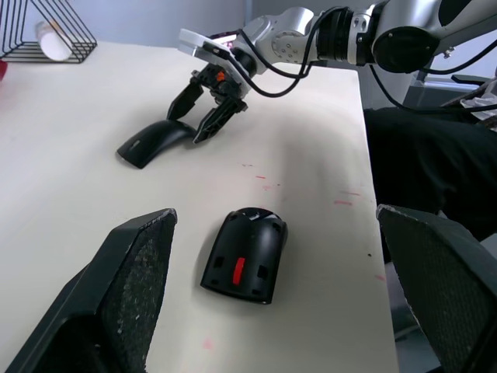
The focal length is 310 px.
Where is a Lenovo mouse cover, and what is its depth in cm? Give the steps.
Position in the image: (241, 271)
Opposite edges: (214, 244), (279, 260)
Size in the image = √((279 − 214)² + (260 − 244)²) = 67 px
Actual size ≈ 5.6 cm
Depth = focal length × actual size / size in the image = 310 × 5.6 / 67 = 25.9 cm
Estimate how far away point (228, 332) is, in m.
0.224
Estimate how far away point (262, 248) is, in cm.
25.1
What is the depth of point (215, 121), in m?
0.413
